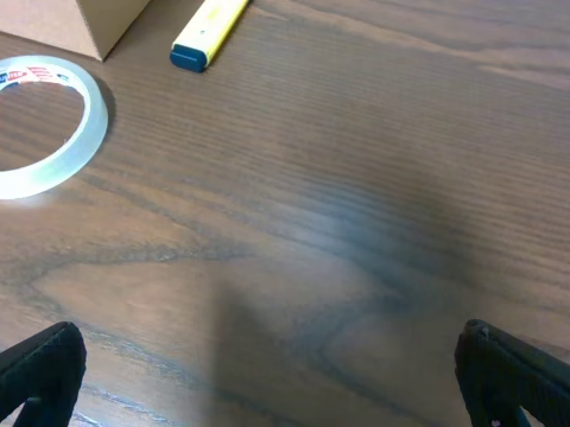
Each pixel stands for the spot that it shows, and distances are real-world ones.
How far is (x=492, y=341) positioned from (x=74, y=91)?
251 millimetres

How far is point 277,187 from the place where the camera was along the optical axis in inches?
8.43

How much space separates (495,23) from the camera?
0.980 ft

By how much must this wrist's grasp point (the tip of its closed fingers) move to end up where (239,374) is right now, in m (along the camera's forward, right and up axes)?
(0.074, -0.015, -0.037)

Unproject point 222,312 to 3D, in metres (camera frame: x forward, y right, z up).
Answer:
(0.180, -0.029, -0.047)

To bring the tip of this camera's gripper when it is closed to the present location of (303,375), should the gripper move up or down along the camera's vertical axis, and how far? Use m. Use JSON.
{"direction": "down", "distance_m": 0.038}

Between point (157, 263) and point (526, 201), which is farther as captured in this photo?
point (526, 201)

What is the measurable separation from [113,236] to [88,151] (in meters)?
0.055

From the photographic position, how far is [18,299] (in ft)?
0.568

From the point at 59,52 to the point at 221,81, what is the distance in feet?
0.359

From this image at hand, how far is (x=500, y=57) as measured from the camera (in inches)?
11.06

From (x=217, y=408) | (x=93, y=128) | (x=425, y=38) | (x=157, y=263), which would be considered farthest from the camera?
(x=425, y=38)

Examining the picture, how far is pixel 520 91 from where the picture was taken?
10.48 inches

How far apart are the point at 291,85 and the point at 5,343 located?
0.209 metres

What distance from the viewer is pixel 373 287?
0.193m

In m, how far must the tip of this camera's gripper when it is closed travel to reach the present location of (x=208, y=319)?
0.090

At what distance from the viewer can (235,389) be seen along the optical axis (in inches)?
6.55

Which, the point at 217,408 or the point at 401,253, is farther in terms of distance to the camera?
the point at 401,253

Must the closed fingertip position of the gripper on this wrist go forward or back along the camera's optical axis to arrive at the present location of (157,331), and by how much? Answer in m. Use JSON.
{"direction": "forward", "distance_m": 0.079}

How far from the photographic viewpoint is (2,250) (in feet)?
0.599

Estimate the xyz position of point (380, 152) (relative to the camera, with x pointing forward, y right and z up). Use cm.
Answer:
(23.2, 5.7, 3.6)

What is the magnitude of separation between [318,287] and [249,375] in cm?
5.2

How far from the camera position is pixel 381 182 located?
0.730ft

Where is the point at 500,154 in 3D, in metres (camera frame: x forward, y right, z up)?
(0.240, 0.131, 0.036)

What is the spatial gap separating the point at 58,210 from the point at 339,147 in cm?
15.9

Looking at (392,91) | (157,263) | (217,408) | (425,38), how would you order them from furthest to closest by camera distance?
1. (425,38)
2. (392,91)
3. (157,263)
4. (217,408)

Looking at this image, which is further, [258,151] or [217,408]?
[258,151]
